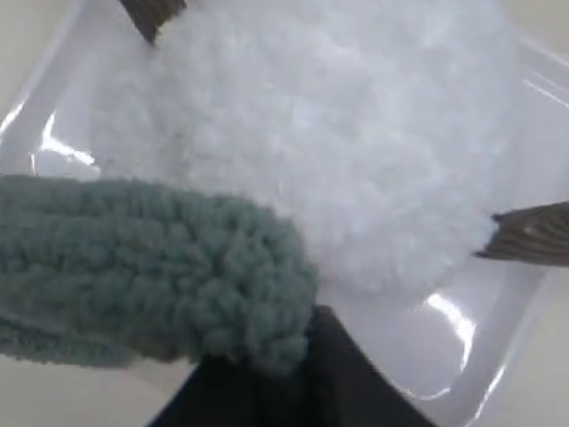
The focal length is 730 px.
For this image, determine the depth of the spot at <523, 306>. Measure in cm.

35.4

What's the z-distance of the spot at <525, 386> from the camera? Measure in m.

0.353

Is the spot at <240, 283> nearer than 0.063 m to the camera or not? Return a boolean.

false

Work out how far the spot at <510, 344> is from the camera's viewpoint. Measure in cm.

35.2

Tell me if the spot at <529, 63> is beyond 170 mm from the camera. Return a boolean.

true

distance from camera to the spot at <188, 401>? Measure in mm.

86

